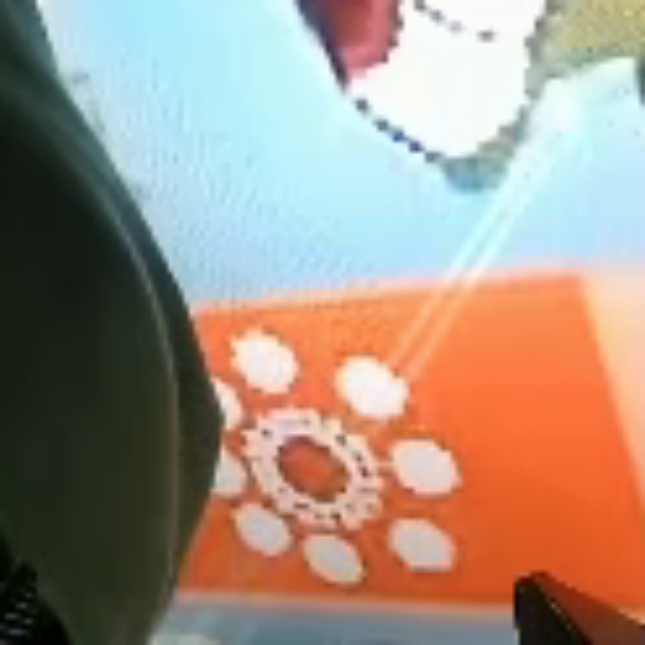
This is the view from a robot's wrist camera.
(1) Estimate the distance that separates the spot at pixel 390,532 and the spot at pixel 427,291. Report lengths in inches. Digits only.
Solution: 2.3
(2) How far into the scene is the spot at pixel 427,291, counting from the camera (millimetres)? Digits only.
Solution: 210
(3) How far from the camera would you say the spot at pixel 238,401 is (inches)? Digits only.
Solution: 9.4
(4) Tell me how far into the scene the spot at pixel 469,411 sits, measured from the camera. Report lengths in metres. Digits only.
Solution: 0.220
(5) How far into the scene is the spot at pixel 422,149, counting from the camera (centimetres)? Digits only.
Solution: 19.7
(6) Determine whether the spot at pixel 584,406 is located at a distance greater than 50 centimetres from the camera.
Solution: Nope.
